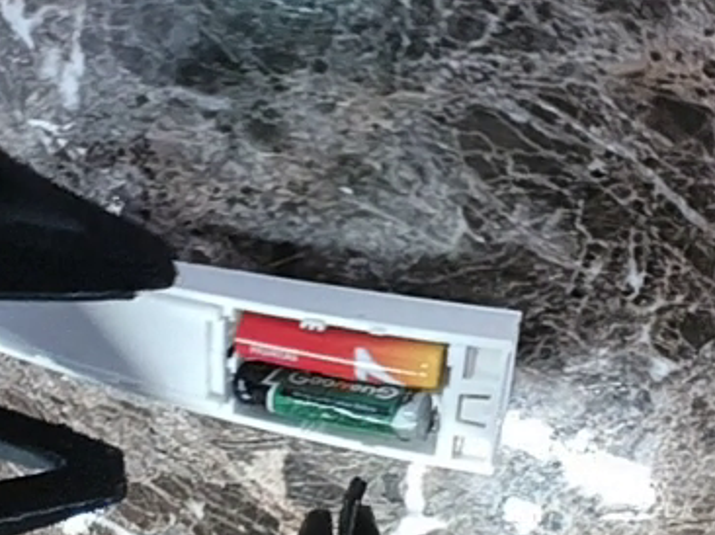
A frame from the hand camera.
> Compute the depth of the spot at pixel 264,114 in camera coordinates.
148 mm.
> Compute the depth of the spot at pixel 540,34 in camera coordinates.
126 mm.
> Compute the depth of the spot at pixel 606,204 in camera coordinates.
130 mm.
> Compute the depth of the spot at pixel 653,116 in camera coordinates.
123 mm.
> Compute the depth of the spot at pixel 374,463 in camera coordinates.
160 mm.
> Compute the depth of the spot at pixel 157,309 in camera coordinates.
140 mm.
